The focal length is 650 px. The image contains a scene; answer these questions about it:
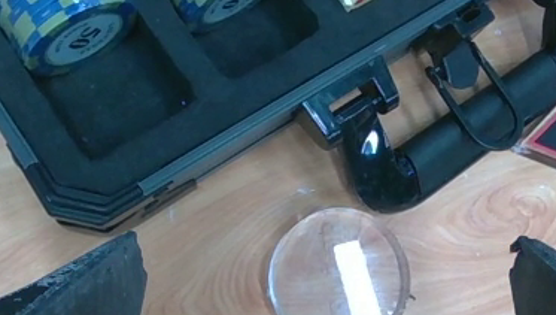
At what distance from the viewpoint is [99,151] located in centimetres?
23.0

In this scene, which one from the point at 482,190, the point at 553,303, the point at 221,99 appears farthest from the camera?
the point at 482,190

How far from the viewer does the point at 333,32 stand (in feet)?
0.758

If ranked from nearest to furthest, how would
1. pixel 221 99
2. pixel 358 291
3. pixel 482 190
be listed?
1. pixel 221 99
2. pixel 358 291
3. pixel 482 190

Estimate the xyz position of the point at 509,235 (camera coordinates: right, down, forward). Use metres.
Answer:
(0.105, 0.035, 0.282)

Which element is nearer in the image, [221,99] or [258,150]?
[221,99]

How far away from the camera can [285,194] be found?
0.268 metres

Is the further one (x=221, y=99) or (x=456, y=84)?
(x=456, y=84)

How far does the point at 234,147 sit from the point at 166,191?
28 mm

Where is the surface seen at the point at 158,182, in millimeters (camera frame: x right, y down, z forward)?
(-37, 8, 207)

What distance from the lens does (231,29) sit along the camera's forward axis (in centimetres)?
24.7

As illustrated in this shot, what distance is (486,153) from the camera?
0.273 metres

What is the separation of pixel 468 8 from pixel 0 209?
0.193m

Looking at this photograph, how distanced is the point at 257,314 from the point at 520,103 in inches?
5.67

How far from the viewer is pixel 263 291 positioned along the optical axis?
257mm

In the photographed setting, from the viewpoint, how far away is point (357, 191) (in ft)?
0.828

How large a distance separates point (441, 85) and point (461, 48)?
0.018 metres

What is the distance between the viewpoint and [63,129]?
0.208 m

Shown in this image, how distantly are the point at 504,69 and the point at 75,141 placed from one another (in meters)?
0.196

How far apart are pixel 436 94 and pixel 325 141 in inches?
3.43

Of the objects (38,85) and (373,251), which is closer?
(38,85)

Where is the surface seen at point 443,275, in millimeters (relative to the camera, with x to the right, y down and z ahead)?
(72, 51, 272)

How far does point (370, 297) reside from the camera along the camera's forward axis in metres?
0.257
